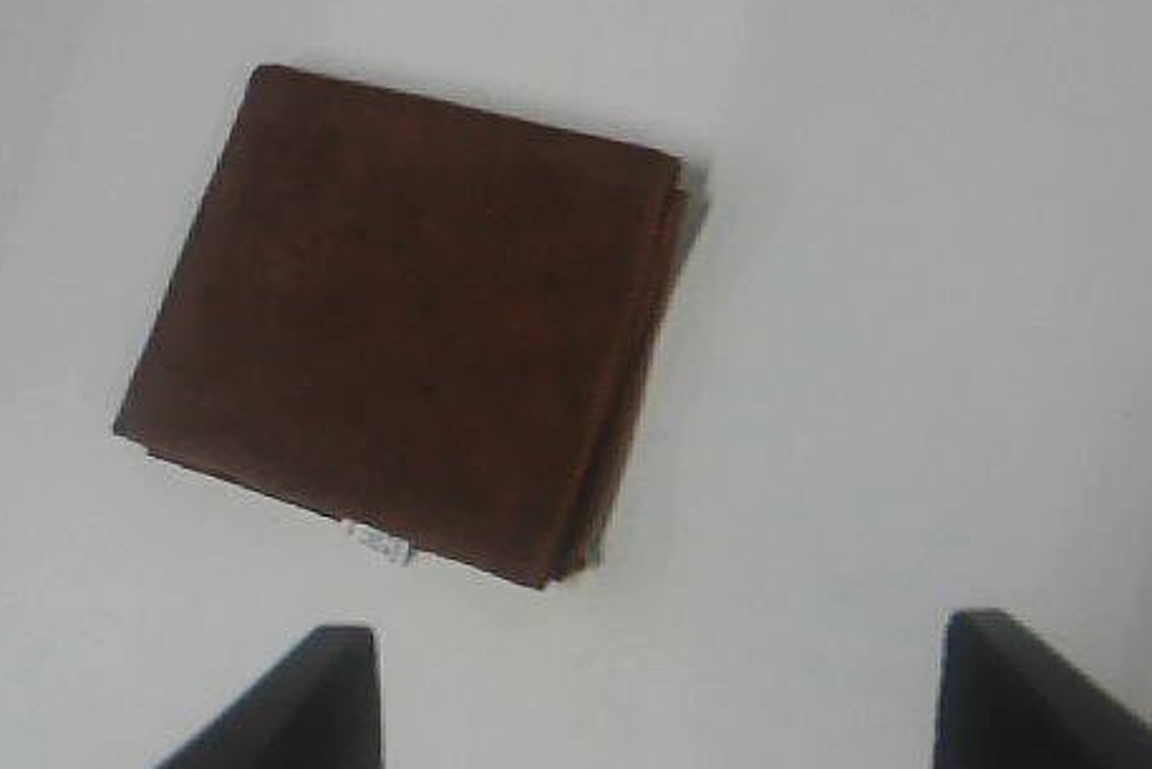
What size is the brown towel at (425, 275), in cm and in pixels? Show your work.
Physical size ≈ 14.4 cm
Opposite edges: (341, 517), (483, 113)
Size in the image = sqrt((483 - 341)^2 + (517 - 113)^2) = 428 px
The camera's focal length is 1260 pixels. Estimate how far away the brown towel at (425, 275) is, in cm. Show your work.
Distance = focal length * physical size / size in the image = 1260 * 14.4 / 428 = 42.4 cm
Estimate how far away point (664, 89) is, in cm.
44.1
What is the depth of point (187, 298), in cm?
44.2
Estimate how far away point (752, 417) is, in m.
0.410
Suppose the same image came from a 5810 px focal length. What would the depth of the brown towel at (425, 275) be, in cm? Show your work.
Distance = focal length * physical size / size in the image = 5810 * 14.4 / 428 = 195.5 cm
